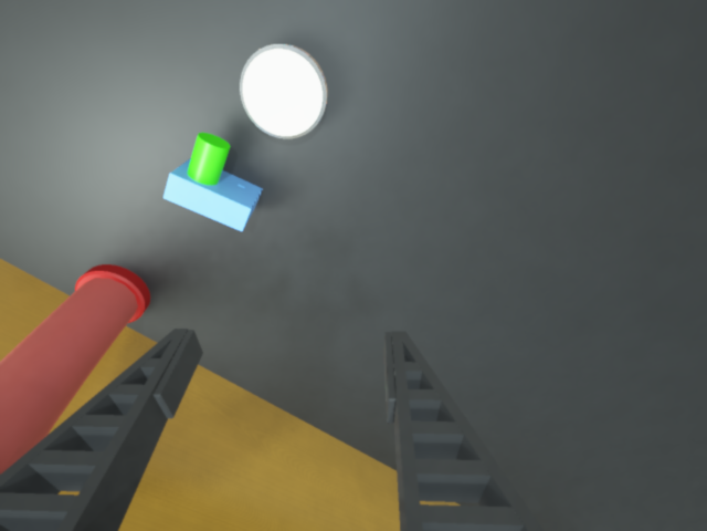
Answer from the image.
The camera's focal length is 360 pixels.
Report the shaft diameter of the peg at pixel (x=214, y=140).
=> 32 mm
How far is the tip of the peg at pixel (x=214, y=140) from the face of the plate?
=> 43 mm
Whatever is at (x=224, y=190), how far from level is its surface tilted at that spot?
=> 89°
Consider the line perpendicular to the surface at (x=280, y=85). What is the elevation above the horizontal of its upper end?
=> 90°
